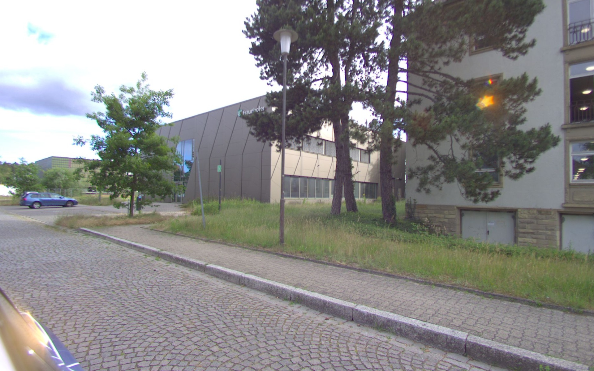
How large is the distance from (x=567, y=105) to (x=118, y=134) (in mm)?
20745

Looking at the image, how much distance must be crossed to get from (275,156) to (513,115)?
17865 mm

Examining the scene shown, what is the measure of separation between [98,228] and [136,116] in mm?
6016

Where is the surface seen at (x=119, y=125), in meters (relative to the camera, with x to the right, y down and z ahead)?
(-8.26, -2.72, 14.78)

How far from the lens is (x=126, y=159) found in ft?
56.2

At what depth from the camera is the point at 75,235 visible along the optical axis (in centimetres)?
1162

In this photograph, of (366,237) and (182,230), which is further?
(182,230)

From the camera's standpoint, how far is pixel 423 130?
9.32 meters

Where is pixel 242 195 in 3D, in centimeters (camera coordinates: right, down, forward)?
(-474, 101, 2925)

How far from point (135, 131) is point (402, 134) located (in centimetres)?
1372

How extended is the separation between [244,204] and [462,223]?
48.8ft

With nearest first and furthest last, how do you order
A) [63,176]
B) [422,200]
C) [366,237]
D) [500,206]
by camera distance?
[366,237]
[500,206]
[422,200]
[63,176]

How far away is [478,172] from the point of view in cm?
1007

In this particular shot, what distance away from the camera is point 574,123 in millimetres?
13683

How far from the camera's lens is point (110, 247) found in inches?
356

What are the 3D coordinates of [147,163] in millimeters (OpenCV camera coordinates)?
(-7222, -1041, 15420)

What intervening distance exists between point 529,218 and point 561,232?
50.6 inches

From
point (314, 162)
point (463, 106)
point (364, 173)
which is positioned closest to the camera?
point (463, 106)

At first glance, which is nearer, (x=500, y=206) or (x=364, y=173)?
(x=500, y=206)

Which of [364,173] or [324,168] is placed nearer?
[324,168]

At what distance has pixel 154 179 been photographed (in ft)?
48.9

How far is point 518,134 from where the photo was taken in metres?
10.8

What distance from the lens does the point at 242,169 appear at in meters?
29.3
